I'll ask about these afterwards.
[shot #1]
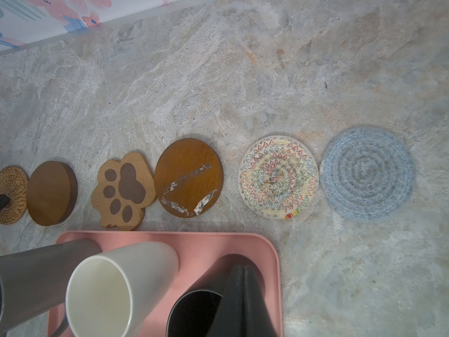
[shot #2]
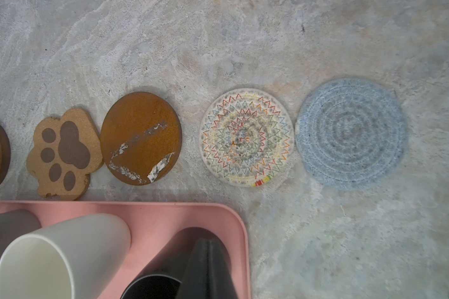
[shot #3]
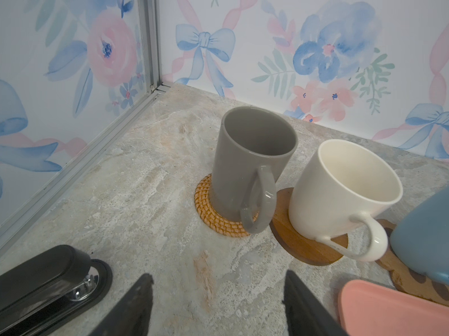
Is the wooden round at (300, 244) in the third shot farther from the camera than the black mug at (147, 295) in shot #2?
yes
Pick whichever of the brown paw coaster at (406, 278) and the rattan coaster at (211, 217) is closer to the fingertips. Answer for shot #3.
rattan coaster
